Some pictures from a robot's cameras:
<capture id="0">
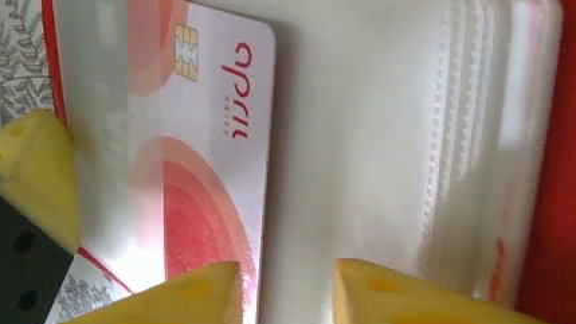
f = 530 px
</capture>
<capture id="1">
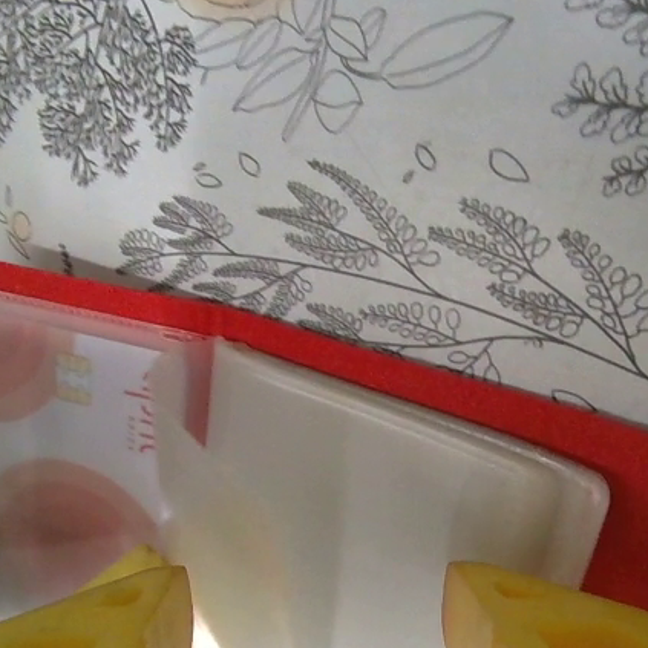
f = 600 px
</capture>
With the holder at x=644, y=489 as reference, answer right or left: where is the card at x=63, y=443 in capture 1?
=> Left.
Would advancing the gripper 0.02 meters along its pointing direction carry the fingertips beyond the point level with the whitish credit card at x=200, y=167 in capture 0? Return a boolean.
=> False
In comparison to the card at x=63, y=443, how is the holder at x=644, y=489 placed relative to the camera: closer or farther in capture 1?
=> Closer.
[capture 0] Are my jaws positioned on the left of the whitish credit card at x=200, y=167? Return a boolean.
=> False
